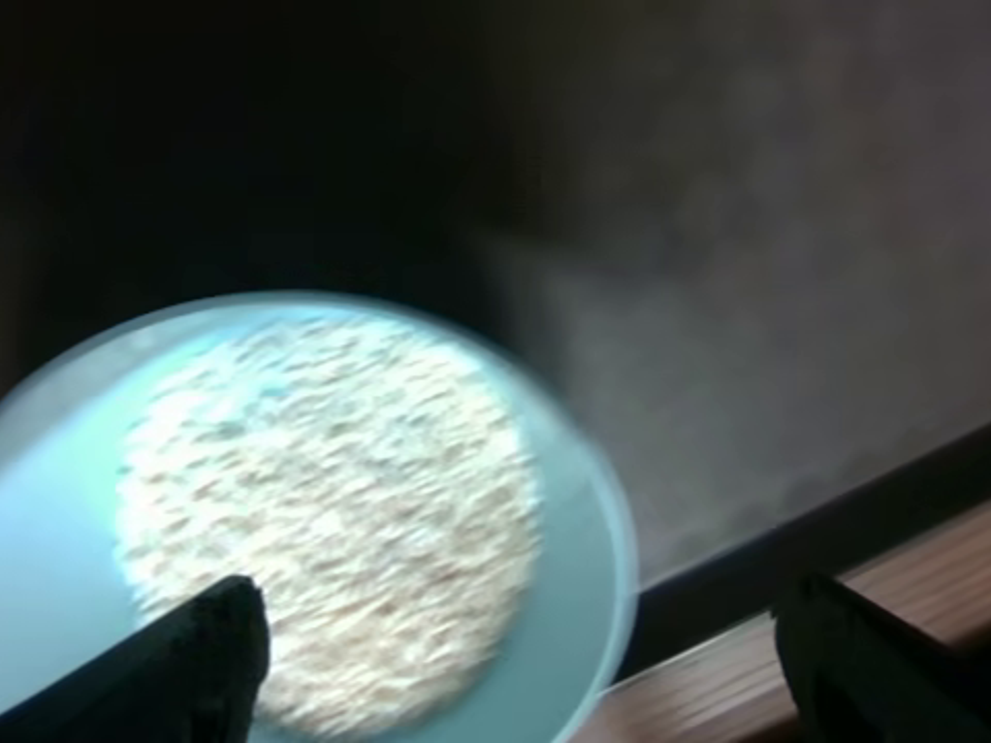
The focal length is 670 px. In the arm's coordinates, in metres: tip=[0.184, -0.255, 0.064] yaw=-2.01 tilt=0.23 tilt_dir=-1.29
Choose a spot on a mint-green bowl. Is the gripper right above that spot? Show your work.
Mint-green bowl: at (27, 609)
Going straight down, the gripper lands at: (471, 457)
Error right in the image ≈ -0.084 m
Error up in the image ≈ -0.019 m
Image right, in the arm's axes = (cos(yaw), sin(yaw)) = (cos(-2.01), sin(-2.01)) = (-0.425, -0.905)
Image up, in the arm's axes = (-sin(yaw), cos(yaw)) = (0.905, -0.425)
Move = error right × image right + error up × image up = -0.084 × (-0.425, -0.905) + (-0.019) × (0.905, -0.425) = (0.019, 0.084) m
Target = tip + move = (0.184, -0.255) + (0.019, 0.084) = (0.203, -0.171) m
Distance to move = √(0.019² + 0.084²) = 0.086 m
Lined up (within 0.02 m)? 0.086 ≥ 0.02, so no
